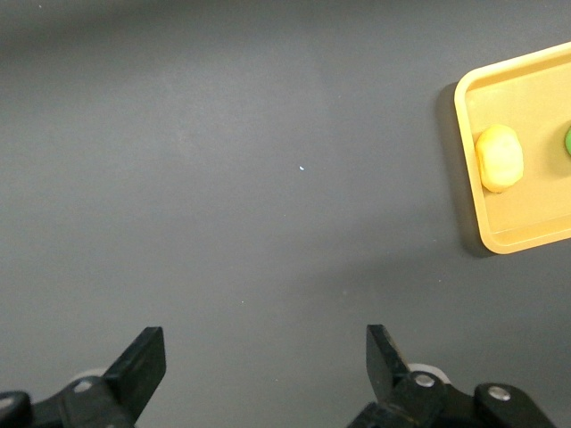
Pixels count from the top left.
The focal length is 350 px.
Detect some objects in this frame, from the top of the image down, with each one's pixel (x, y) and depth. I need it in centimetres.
1. yellow tray: [530, 94]; 48.7 cm
2. yellow toy: [499, 152]; 46.0 cm

